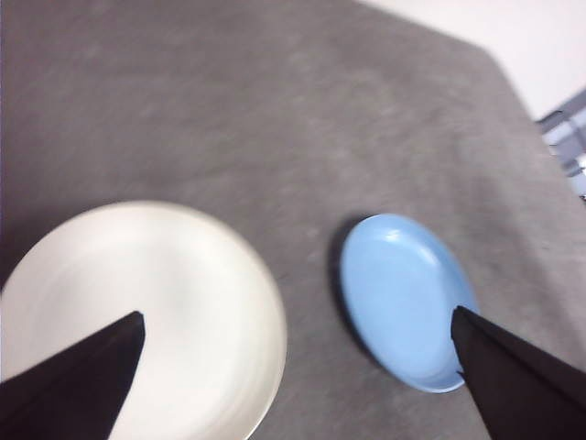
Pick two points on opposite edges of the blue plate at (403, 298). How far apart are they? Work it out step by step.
Actual span: about 19.8 cm
Edges: (362, 221), (458, 388)
Span in pixels = sqrt((458 - 362)^2 + (388 - 221)^2) = 193 px
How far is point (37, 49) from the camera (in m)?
0.380
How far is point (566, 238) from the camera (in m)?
0.803
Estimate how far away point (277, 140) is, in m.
0.495
